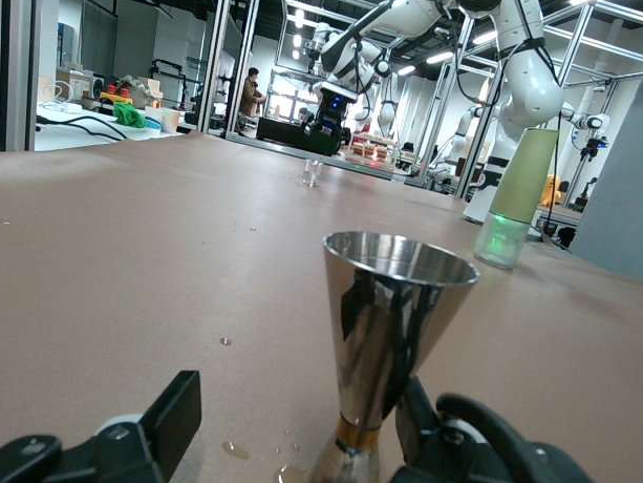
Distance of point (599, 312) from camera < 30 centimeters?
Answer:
no
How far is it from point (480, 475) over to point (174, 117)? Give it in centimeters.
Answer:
about 169.5 centimeters
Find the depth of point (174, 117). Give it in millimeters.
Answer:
about 1586 millimeters
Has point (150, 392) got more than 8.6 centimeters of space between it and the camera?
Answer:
yes
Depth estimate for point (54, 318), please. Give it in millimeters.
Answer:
about 250 millimeters
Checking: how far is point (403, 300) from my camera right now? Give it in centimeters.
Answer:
about 11.0 centimeters
